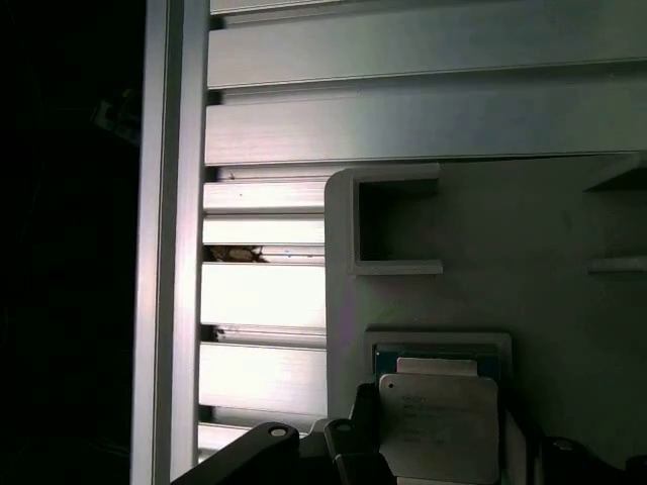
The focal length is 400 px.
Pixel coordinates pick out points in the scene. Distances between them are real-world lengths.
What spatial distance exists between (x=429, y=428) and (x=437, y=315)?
2.06 inches

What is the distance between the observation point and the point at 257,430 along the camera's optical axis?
3.70 inches

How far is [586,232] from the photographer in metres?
0.147

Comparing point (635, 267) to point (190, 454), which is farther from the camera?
point (190, 454)

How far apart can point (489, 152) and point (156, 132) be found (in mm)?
157

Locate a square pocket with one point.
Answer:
[394,216]

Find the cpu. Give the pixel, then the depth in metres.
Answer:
(440,425), 0.116 metres

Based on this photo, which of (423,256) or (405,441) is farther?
(423,256)

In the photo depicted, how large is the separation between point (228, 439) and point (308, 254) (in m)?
0.096

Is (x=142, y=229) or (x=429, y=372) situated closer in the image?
(x=429, y=372)

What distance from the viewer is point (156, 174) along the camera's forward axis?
0.198m

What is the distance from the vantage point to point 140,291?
0.648 ft

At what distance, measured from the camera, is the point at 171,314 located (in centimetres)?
19.7

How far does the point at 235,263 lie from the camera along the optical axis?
19.5 centimetres

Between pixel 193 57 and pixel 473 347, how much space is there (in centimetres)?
18.8

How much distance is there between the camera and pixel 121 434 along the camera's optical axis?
3.149 ft

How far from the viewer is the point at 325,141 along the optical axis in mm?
187

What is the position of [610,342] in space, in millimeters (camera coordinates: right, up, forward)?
(104, -33, 144)

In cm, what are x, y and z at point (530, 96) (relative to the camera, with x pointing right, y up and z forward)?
(8.6, 6.4, 16.5)
